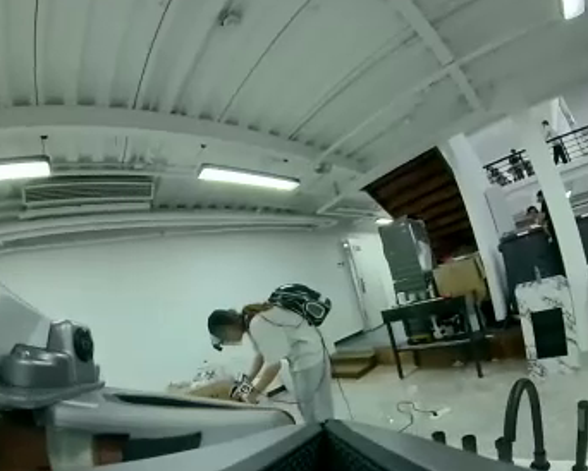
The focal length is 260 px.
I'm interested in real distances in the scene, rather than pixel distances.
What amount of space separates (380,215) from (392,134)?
2321 mm

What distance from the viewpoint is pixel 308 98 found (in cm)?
228.8

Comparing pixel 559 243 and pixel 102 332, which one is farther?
pixel 102 332

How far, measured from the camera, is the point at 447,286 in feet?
8.592

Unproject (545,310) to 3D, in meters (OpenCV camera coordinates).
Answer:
(2.019, 0.489, 1.474)

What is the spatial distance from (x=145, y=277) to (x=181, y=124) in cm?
195.3

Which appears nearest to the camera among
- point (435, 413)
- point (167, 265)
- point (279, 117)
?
point (435, 413)

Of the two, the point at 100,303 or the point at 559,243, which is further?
the point at 100,303

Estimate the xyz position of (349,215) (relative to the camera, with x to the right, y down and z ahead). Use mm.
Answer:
(989, -372, 4661)

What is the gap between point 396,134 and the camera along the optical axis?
3.019 m

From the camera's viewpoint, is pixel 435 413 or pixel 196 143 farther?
pixel 196 143

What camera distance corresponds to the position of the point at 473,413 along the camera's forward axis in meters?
1.367

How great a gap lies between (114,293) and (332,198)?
343.8 centimetres

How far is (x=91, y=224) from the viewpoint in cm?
250.0

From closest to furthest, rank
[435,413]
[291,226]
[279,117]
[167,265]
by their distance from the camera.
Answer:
[435,413] < [279,117] < [167,265] < [291,226]

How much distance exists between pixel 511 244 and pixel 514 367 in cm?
133.6

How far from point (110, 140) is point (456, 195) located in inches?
170.20

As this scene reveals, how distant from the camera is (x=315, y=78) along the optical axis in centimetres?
207.1

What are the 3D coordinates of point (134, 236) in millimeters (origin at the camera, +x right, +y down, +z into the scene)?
(-1971, -59, 3081)

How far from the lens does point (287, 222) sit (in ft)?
13.606

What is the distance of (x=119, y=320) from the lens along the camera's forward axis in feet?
8.841

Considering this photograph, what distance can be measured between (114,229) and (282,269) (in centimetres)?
248.5

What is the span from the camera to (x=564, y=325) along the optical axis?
1335 mm
